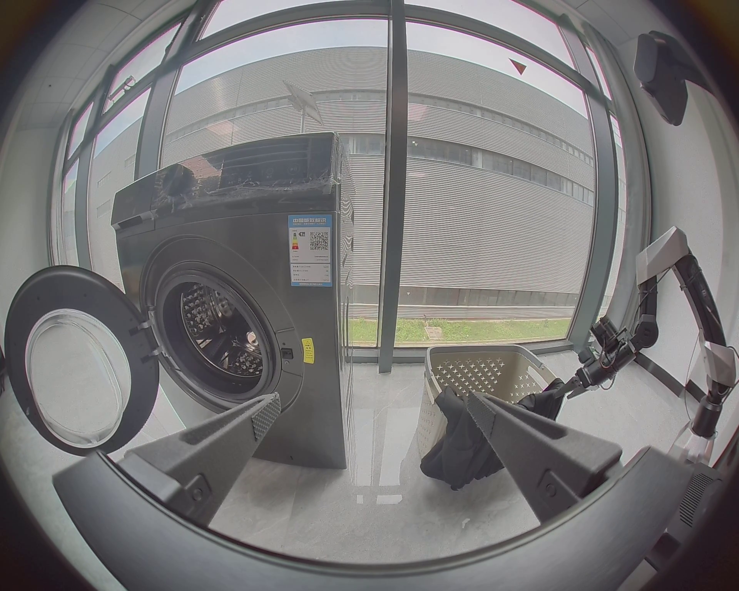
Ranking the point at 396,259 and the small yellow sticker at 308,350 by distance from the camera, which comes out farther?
The point at 396,259.
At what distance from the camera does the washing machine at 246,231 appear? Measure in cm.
27.9 cm.
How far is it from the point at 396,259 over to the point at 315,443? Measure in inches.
27.6 in.
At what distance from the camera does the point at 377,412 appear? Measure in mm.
754 mm.
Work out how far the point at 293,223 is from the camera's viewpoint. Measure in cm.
27.8 cm.
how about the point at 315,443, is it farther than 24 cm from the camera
Yes.
